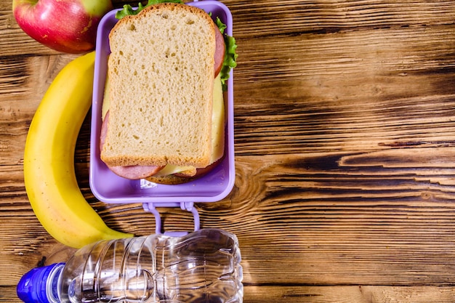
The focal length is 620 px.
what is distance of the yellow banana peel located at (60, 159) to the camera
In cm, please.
57.9 cm
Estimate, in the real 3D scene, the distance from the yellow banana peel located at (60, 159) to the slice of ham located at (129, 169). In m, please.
0.077 m
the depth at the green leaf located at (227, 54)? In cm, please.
55.0 cm
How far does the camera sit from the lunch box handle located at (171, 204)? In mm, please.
591 mm
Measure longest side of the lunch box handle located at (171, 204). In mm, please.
51 mm
